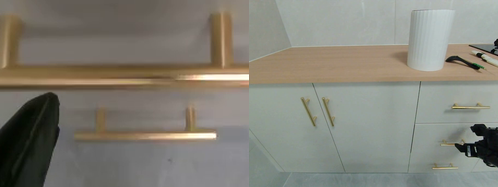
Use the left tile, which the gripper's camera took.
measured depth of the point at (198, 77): 0.177 metres
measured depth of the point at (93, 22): 0.204 metres
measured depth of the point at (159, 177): 0.550 metres
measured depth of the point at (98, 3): 0.185 metres
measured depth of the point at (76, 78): 0.184 metres
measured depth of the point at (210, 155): 0.543 metres
